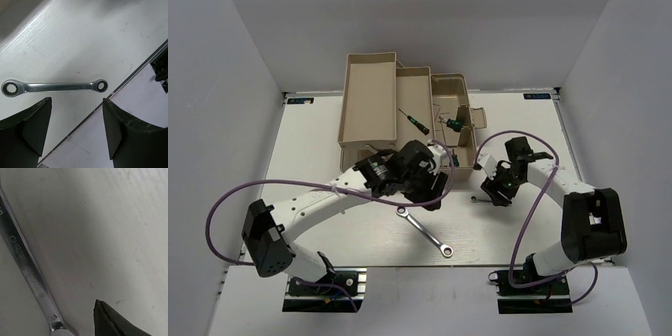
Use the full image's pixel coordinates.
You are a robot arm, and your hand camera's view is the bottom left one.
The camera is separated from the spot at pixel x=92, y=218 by 0.153 m.
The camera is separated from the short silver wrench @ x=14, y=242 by 0.151 m.
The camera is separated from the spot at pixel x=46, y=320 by 0.176 m.
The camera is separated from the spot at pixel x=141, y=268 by 0.166 m.
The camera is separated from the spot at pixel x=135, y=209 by 0.152 m.
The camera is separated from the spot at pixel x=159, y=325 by 0.183 m.
